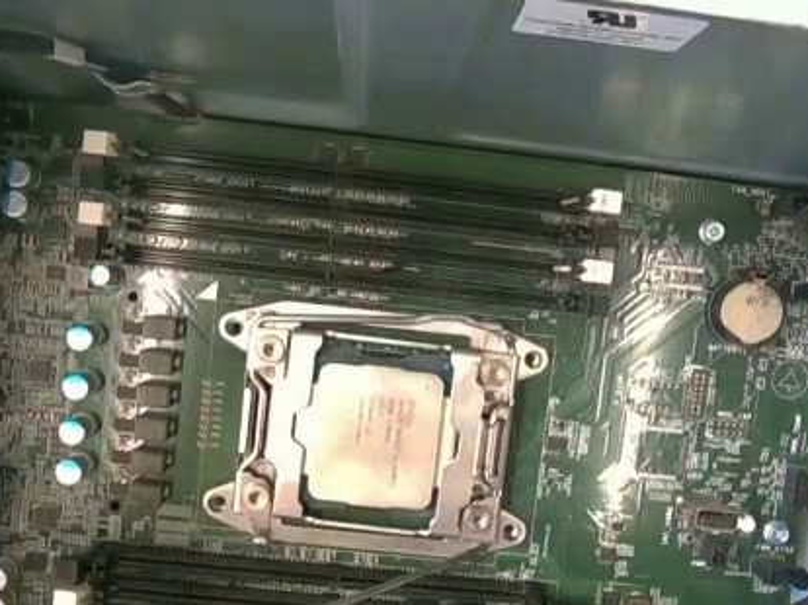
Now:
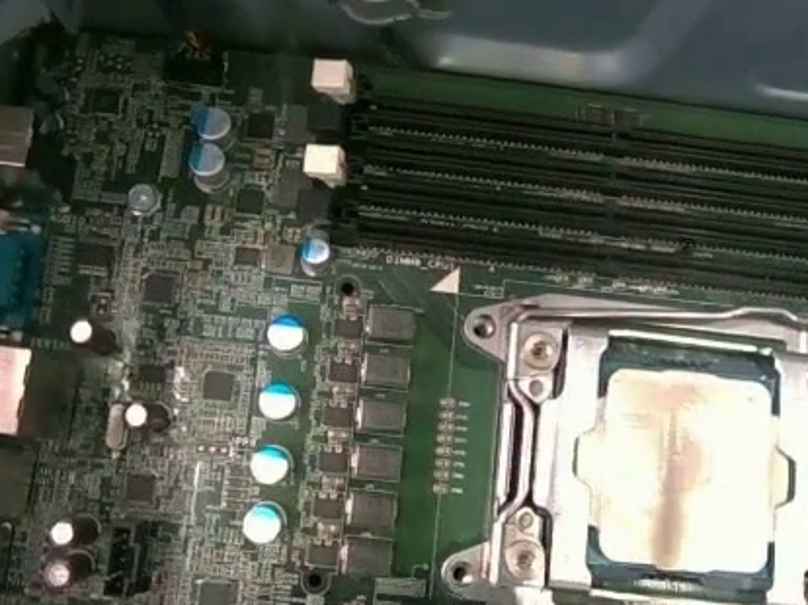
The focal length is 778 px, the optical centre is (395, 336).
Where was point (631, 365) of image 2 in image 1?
[338, 360]
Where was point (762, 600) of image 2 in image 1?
[426, 527]
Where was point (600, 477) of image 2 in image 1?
[312, 440]
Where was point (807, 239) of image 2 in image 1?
[493, 257]
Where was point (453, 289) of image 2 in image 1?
[213, 297]
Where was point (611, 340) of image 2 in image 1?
[326, 339]
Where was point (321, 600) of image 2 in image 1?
[119, 519]
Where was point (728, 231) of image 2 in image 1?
[431, 251]
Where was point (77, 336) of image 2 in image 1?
out of view
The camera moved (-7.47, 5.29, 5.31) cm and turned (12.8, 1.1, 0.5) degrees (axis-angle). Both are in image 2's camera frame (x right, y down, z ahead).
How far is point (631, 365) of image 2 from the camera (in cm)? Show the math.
In image 1: (338, 360)
Lens distortion: small
Corrected for the turn = (338, 360) rotated by (-12.8, -1.1, -0.5) degrees = (322, 539)
Parallax in x = 322 - 631 = -309 px
Pixels from centre = 322 - 395 = -73 px
Depth = (focal length * move right - pixels from centre * move ahead) / parallax = (778 * (-7.47) - (-73) * 5.31) / (-309) = (-5811.66 - (-387.63)) / (-309) = -5424.03 / (-309) = 17.6 cm
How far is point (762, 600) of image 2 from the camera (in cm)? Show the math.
In image 1: (426, 527)
Lens distortion: small
Corrected for the turn = (426, 527) rotated by (-12.8, -1.1, -0.5) degrees = (416, 725)
Parallax in x = 416 - 762 = -346 px
Pixels from centre = 416 - 395 = 21 px
Depth = (focal length * move right - pixels from centre * move ahead) / parallax = (778 * (-7.47) - 21 * 5.31) / (-346) = (-5811.66 - 111.51) / (-346) = -5923.17 / (-346) = 17.1 cm
